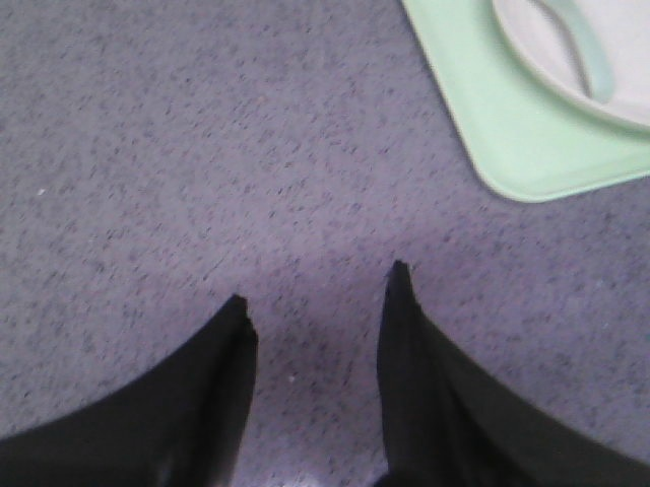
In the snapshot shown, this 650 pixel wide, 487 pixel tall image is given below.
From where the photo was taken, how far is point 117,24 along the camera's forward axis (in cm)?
38.0

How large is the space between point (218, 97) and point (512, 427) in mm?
322

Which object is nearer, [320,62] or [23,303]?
[23,303]

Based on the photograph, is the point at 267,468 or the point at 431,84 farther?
the point at 431,84

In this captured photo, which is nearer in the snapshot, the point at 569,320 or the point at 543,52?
the point at 569,320

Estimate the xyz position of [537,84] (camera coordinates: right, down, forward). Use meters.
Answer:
(0.145, -0.093, 0.343)

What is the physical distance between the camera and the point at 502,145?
32.7 centimetres

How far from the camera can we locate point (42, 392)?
28.4cm

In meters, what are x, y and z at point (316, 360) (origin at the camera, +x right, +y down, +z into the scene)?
(-0.005, 0.080, 0.284)

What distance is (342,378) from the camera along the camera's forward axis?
28.0 cm

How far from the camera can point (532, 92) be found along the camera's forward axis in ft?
1.116

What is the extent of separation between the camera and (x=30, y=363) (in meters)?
0.290

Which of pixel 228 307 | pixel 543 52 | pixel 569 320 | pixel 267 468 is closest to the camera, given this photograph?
pixel 228 307

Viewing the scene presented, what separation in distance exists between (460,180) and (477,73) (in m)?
0.083

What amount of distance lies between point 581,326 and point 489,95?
15.9 centimetres

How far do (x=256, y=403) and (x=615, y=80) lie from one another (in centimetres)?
31.6

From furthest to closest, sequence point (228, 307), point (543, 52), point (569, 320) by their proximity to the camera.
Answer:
1. point (543, 52)
2. point (569, 320)
3. point (228, 307)

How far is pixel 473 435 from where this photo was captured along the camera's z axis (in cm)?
7.1

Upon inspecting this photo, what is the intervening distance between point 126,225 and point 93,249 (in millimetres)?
24

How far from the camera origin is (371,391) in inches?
10.93

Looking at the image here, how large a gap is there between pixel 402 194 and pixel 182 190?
144 mm

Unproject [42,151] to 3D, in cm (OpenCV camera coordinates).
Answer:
(-19.3, -4.7, 34.2)

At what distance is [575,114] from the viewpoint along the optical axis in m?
0.333
